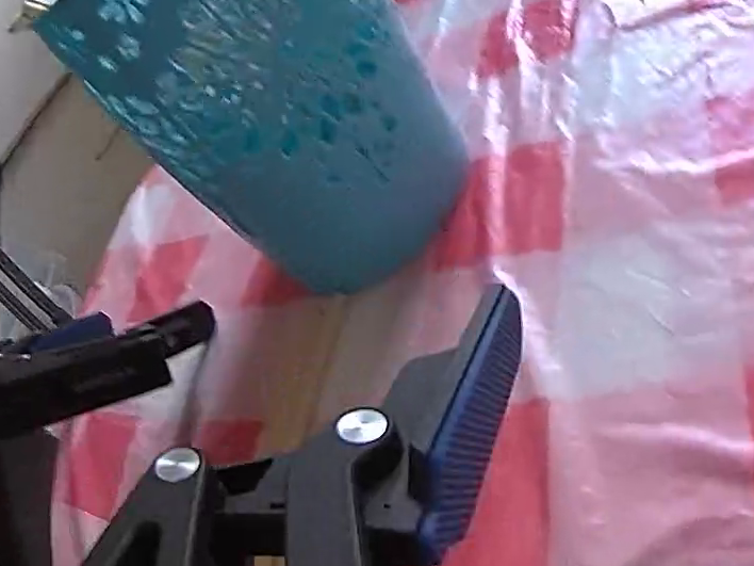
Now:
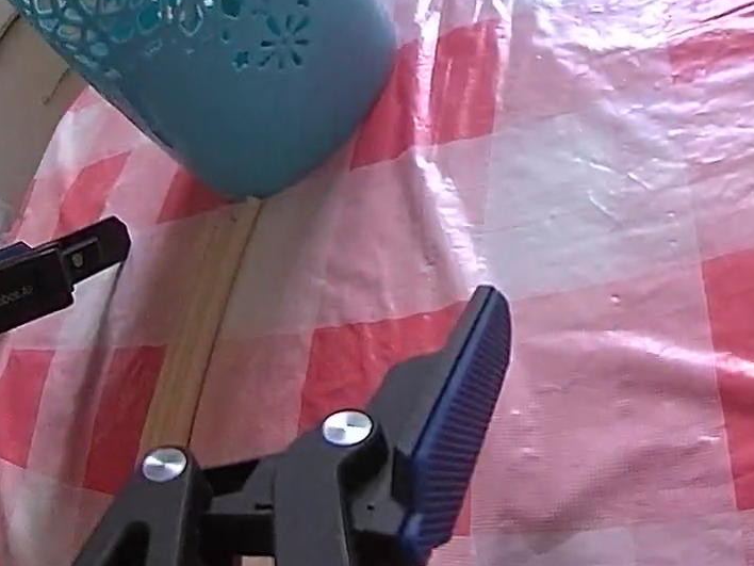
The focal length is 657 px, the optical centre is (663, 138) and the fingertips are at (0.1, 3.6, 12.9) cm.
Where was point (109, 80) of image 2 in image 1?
[206, 190]
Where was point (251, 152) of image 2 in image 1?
[341, 256]
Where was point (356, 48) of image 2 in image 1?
[432, 160]
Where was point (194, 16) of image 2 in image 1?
[292, 142]
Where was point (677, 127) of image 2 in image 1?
[723, 248]
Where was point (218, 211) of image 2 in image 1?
[306, 303]
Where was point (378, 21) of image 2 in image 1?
[451, 135]
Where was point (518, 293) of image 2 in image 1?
[589, 391]
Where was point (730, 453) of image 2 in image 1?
out of view
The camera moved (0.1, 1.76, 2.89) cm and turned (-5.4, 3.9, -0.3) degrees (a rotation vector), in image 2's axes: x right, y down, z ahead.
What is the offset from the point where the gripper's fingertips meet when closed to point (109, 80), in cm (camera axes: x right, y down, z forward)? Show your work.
In image 1: (206, 190)
Lens distortion: too large to triangulate
Depth by eye ~ 14.4 cm
Right of the camera ~ -16.7 cm
Down from the camera ~ -1.8 cm
From the fingertips = (right, down, depth) - fingertips = (-16.7, -1.8, 14.4) - (0.1, 3.6, 12.9) = (-16.8, -5.4, 1.5) cm
Between the fingers? no
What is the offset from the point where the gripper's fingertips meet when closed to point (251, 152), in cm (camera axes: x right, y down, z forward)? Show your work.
In image 1: (341, 256)
Lens distortion: too large to triangulate
Depth by eye ~ 18.3 cm
Right of the camera ~ -13.4 cm
Down from the camera ~ 0.5 cm
From the fingertips = (right, down, depth) - fingertips = (-13.4, 0.5, 18.3) - (0.1, 3.6, 12.9) = (-13.5, -3.1, 5.4) cm
Between the fingers? no
